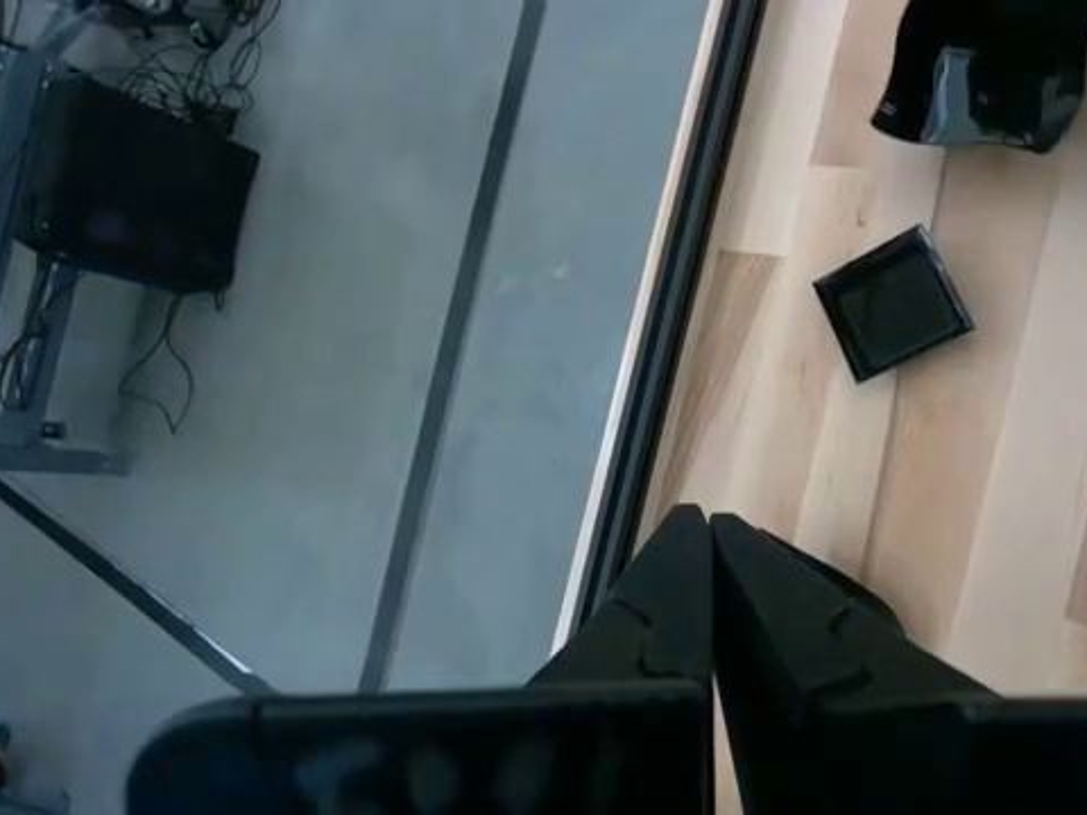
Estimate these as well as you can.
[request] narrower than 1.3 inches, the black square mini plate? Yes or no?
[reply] No
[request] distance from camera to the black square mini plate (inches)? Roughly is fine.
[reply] 15 inches
